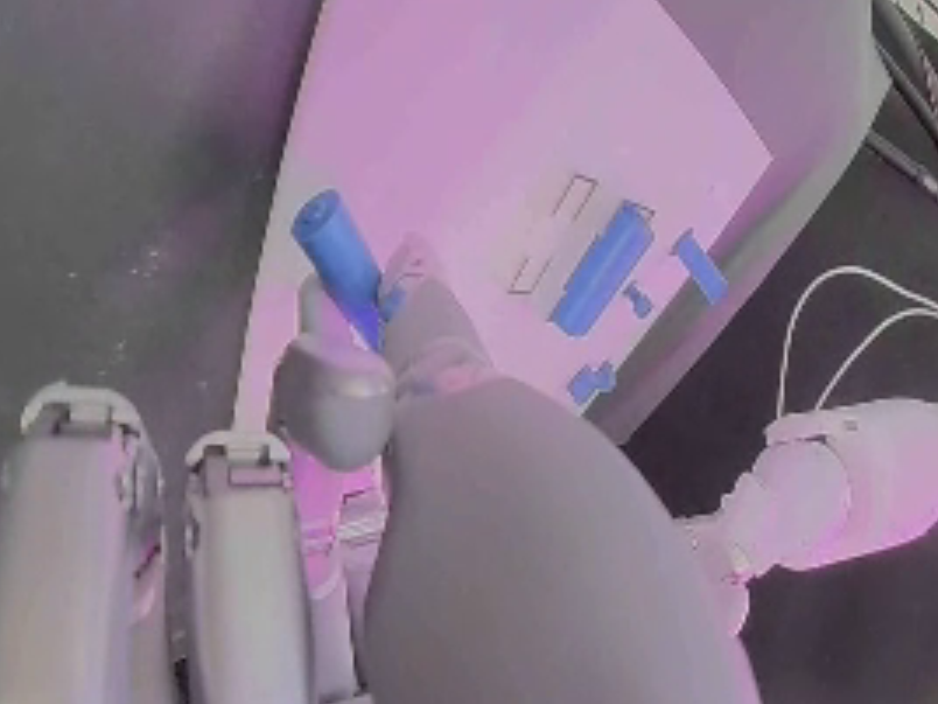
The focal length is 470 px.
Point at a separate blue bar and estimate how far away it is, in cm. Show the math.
Position in the image: (624, 236)
Edge pixels: (560, 328), (643, 215)
Apparent span = sqrt((643 - 560)**2 + (328 - 215)**2) = 140 px
True span ~ 6.2 cm
Distance from the camera = focal length * true span / apparent span = 470 * 6.2 / 140 = 20.8 cm
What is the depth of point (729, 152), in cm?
26.8
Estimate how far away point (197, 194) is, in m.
0.12
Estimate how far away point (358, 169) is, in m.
0.14
